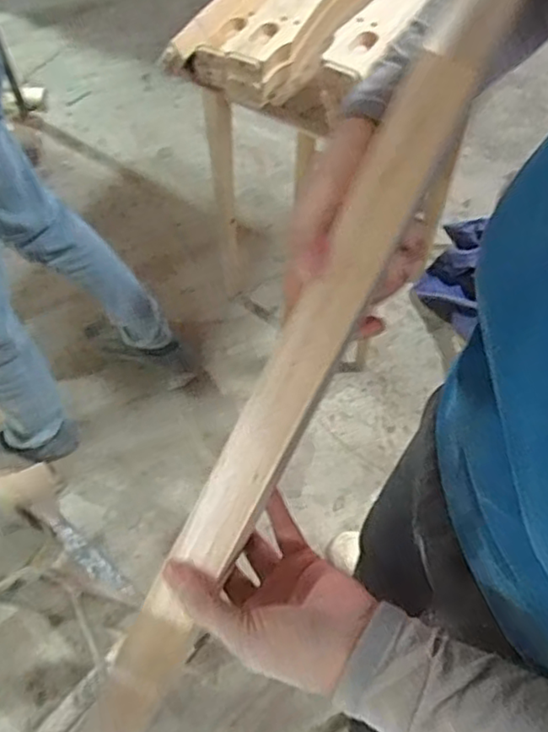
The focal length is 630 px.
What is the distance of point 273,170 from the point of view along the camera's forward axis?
6.334 ft

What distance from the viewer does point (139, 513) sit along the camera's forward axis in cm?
132.6

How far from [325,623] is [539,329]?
190mm

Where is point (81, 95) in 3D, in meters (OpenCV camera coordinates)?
(-0.636, -0.895, 2.106)

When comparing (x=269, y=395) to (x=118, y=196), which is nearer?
(x=269, y=395)

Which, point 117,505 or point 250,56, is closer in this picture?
point 250,56

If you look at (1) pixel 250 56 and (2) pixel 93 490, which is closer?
(1) pixel 250 56

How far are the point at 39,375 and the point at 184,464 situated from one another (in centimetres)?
41.9

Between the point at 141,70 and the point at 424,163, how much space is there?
2175 mm

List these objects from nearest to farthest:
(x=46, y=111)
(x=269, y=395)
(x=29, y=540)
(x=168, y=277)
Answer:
(x=269, y=395), (x=29, y=540), (x=168, y=277), (x=46, y=111)

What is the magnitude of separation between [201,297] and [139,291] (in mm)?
375

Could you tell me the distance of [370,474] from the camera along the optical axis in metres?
1.371

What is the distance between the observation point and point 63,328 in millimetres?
1529

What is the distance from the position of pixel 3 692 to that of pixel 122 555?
301 millimetres

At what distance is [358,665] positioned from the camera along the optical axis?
324mm

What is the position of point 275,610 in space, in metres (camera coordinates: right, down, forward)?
(0.001, 0.132, 0.344)

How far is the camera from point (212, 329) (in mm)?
1584

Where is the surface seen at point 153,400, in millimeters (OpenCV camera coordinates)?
(-281, 79, 1484)

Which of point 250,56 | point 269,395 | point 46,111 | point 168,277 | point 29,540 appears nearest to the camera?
point 269,395

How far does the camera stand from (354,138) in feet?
1.121

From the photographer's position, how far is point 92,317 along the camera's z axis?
1565 mm

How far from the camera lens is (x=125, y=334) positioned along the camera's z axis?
133.2 cm

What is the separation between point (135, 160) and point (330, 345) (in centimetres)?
175.2
